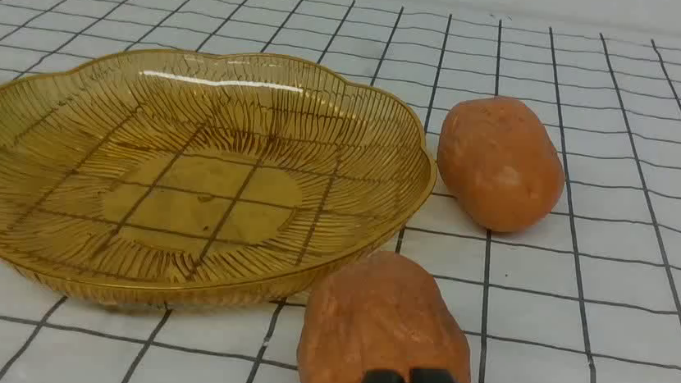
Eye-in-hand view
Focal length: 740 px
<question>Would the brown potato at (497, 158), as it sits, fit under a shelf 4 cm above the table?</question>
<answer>nope</answer>
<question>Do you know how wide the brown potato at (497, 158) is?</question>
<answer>approximately 6.0 cm</answer>
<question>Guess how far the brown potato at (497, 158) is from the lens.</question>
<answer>approximately 38.3 cm</answer>
